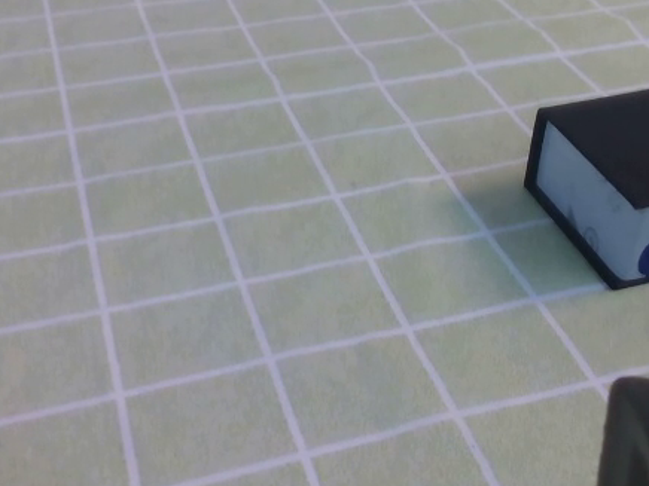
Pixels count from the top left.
Where along the depth axis is the spot at pixel column 341, row 355, counting from the camera?
[A] 3.1 inches
[B] 5.9 inches
[C] 11.4 inches
[D] 22.1 inches
C
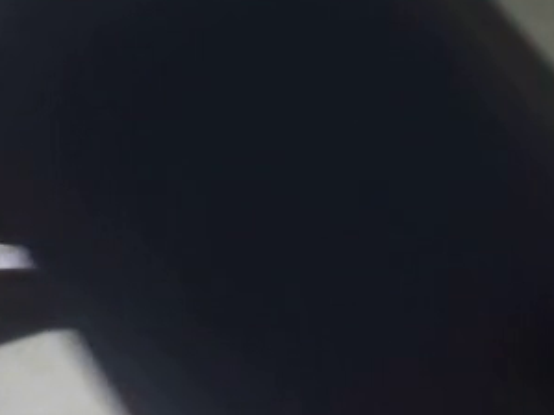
Where along the depth axis is the spot at pixel column 384, row 249, counting from the camera?
[A] 5.9 inches
[B] 10.2 inches
A
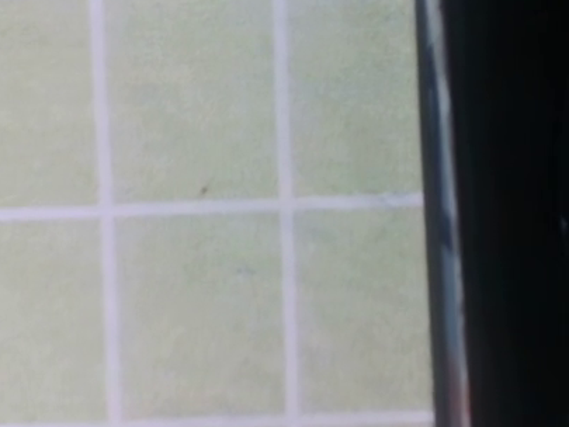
Where along the depth axis is the spot at pixel column 224, row 339, counting from the camera?
[A] 13.5 inches
[B] 41.8 inches
[C] 23.7 inches
[D] 7.6 inches
D
